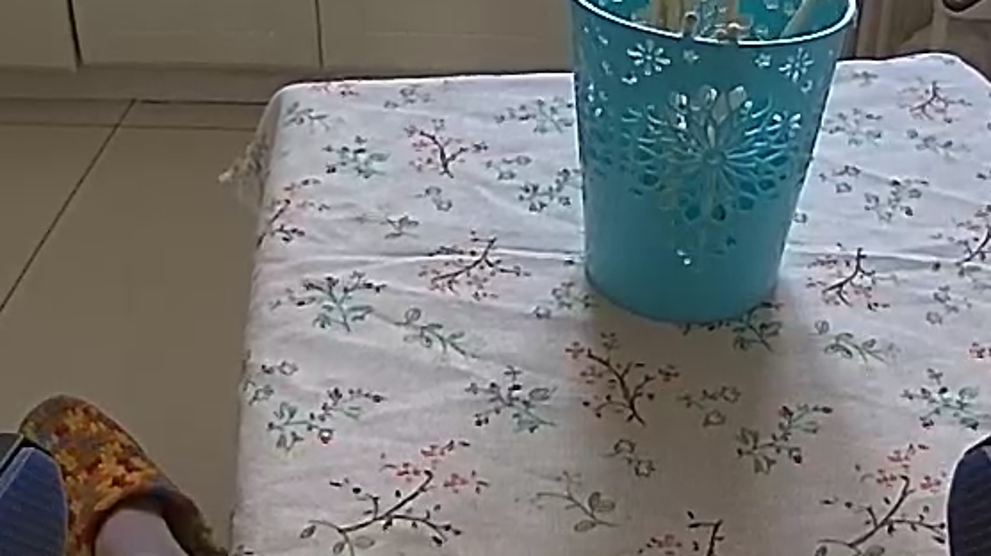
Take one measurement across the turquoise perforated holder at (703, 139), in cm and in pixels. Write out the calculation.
Physical span ≈ 10.9 cm
Edge pixels: (578, 130), (817, 130)
Span in pixels = 817 - 578 = 239 px
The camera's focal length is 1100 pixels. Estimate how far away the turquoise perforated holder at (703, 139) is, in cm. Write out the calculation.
Depth = focal length * physical span / span in pixels = 1100 * 10.9 / 239 = 50.2 cm
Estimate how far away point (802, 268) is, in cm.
56.7
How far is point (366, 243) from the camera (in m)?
0.579
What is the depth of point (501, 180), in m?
0.638
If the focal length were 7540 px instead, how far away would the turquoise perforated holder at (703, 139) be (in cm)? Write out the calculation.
Depth = focal length * physical span / span in pixels = 7540 * 10.9 / 239 = 343.9 cm
